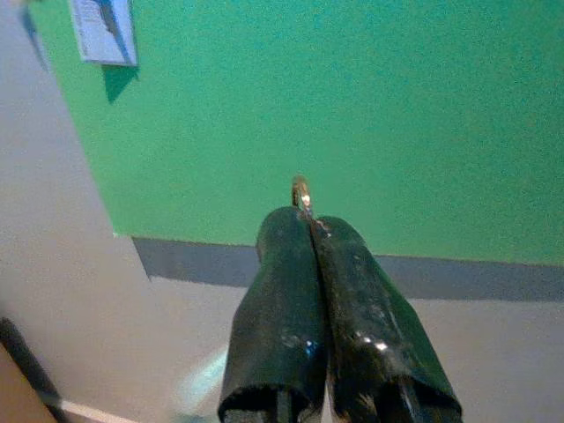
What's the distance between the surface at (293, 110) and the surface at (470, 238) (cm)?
About 18.9 centimetres.
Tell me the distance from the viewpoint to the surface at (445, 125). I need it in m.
About 0.267 metres.
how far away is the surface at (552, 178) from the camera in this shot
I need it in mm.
About 262 millimetres.
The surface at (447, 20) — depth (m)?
About 0.237 metres.
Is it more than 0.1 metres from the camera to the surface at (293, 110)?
Yes.
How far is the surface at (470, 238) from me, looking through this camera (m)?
About 0.305 metres.
